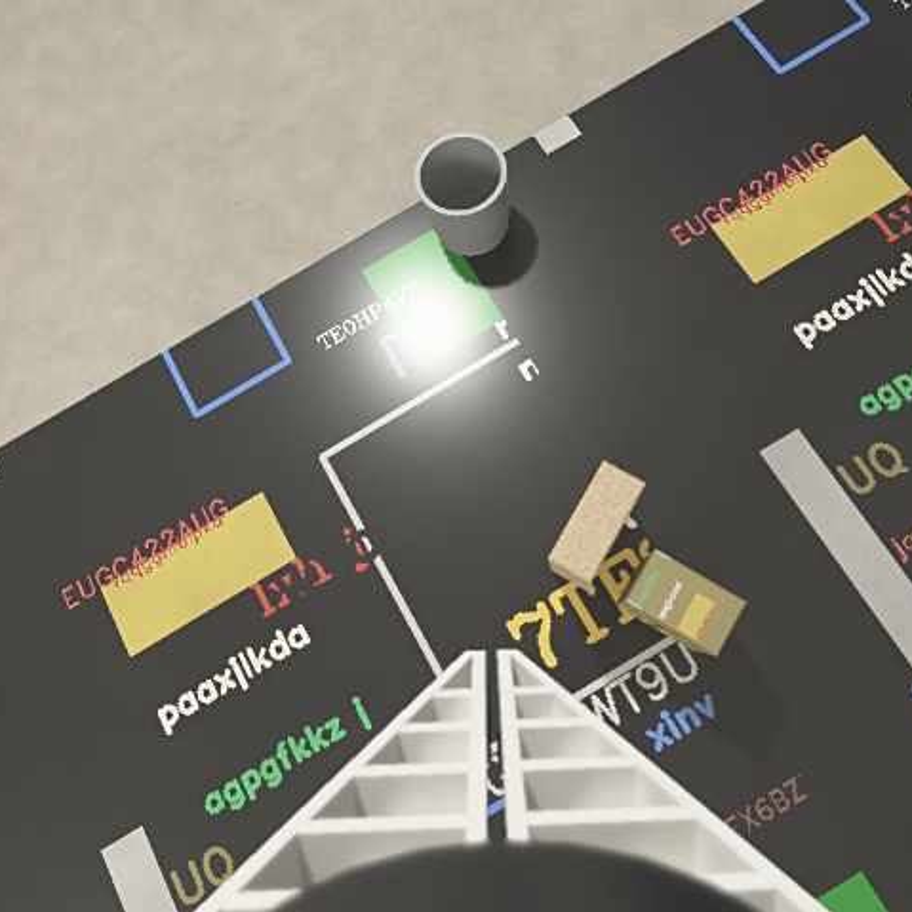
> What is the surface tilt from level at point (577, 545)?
Approximately 0°
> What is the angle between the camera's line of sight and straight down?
Approximately 15°
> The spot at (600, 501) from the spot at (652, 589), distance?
Approximately 3.5 centimeters
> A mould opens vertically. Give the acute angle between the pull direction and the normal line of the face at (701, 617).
Approximately 0°
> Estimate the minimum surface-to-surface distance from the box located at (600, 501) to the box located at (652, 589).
Approximately 1.3 centimeters
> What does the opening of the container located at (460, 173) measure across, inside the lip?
Approximately 3.5 centimeters
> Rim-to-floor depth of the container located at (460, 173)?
Approximately 3.7 centimeters
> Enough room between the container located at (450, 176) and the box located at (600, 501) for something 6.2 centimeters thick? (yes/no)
Yes
